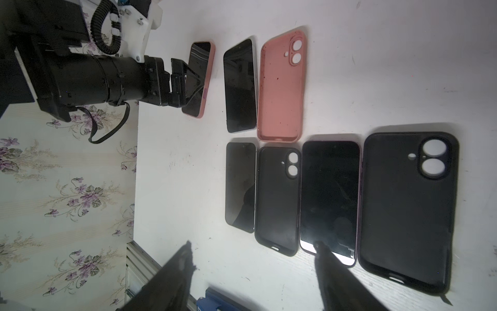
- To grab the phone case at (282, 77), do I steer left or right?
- right
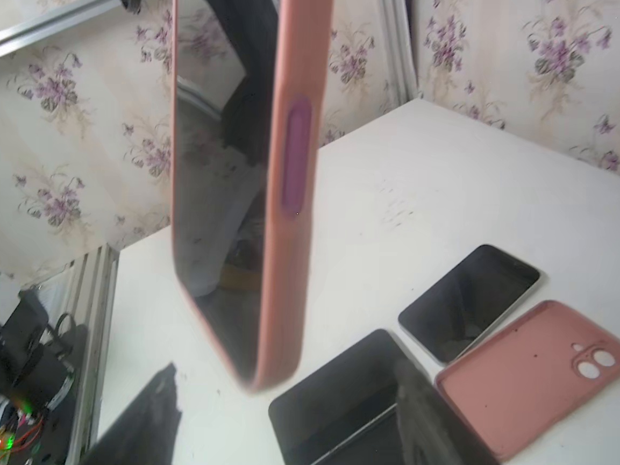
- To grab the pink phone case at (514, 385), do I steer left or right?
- right
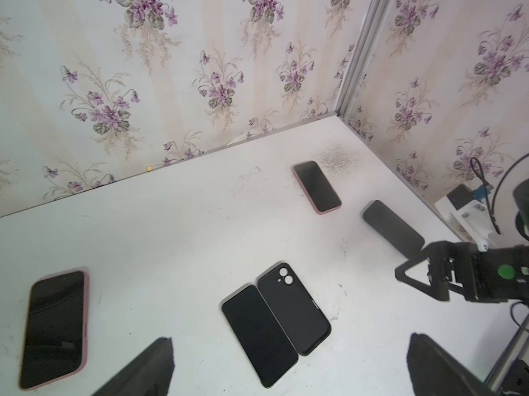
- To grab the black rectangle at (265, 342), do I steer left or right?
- left
